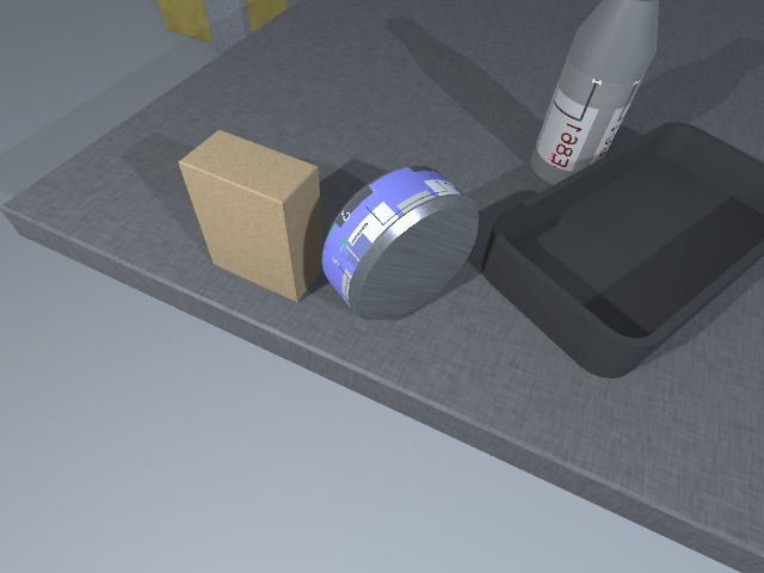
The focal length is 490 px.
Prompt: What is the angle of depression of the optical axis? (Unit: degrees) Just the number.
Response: 52

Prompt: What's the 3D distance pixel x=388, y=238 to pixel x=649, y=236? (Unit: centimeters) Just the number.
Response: 21.1

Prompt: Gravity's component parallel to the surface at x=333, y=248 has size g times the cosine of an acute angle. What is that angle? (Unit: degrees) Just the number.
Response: 22

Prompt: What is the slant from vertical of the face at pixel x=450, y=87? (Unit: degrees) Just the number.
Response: 90

